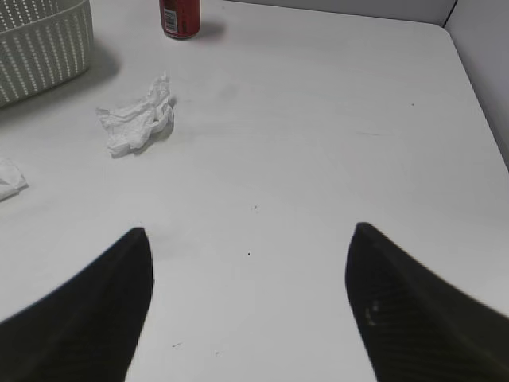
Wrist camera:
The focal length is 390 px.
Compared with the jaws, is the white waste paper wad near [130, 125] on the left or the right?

Left.

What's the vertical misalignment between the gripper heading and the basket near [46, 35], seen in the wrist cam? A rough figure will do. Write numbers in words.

Thirty-six millimetres up.

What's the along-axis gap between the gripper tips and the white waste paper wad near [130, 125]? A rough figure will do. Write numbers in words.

Three hundred thirty-eight millimetres.

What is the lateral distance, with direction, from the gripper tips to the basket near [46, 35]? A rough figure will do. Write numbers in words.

Two hundred seventeen millimetres to the left.

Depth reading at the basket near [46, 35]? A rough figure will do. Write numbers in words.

Four hundred twenty-eight millimetres.

